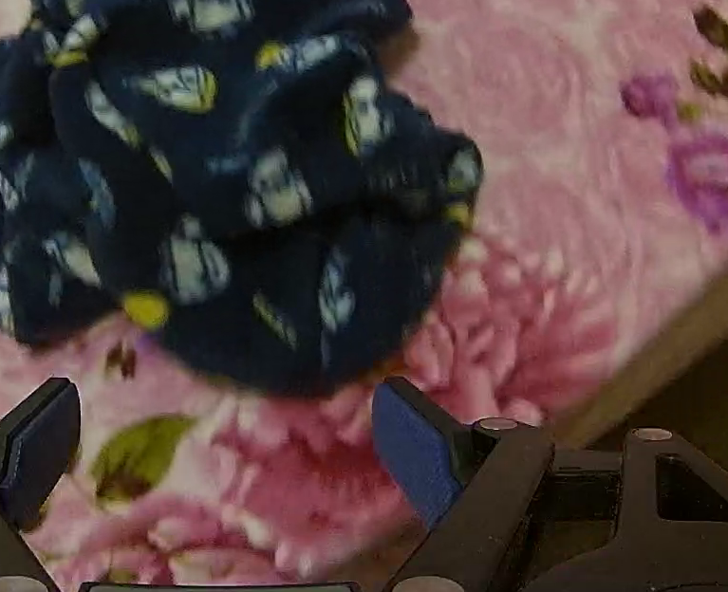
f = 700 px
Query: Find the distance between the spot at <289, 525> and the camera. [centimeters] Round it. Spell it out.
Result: forty-one centimetres
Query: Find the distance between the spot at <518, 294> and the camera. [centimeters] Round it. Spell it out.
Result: forty-six centimetres
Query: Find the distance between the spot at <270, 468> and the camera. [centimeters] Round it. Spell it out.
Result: forty-two centimetres
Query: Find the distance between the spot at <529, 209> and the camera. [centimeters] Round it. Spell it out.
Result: forty-nine centimetres
